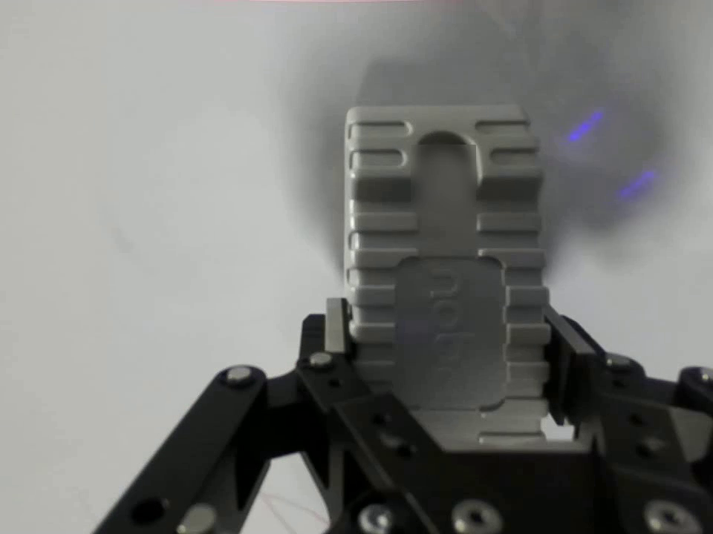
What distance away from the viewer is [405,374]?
137 mm

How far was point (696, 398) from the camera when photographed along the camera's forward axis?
0.116 m

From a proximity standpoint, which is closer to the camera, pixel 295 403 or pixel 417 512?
pixel 417 512

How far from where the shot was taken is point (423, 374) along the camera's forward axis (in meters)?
0.137

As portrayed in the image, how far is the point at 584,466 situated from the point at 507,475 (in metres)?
0.015

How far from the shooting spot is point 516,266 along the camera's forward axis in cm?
13.9

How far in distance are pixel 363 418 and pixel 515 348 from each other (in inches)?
2.37

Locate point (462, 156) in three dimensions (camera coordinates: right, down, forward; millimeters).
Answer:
(29, -31, 142)

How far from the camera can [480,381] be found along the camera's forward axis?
0.138 metres

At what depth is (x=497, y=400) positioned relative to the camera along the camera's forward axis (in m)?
0.138

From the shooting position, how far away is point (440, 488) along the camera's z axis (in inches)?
3.09

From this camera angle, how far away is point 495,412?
0.453 feet

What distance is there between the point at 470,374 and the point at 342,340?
0.118 feet

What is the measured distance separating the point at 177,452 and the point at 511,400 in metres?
0.088

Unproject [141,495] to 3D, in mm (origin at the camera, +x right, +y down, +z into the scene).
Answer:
(-35, 37, 81)
